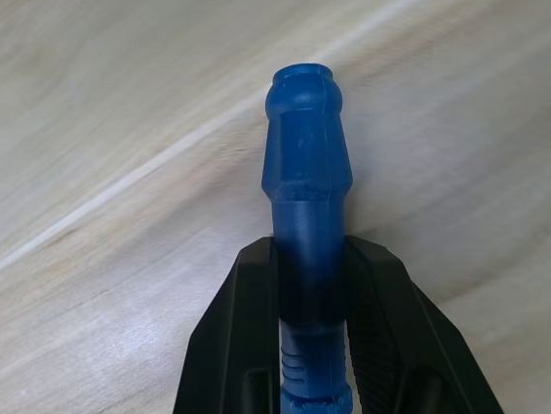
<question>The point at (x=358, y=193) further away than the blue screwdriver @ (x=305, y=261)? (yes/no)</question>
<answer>Yes</answer>
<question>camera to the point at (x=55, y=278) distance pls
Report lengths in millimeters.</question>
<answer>Around 128 mm</answer>
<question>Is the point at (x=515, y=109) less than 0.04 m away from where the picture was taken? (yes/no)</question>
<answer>No</answer>
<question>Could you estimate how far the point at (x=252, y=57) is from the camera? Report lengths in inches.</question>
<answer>Around 4.7 in</answer>
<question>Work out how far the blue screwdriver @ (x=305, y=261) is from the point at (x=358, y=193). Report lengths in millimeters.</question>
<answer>Around 32 mm</answer>
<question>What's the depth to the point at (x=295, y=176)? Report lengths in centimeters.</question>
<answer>Around 8.6 cm</answer>
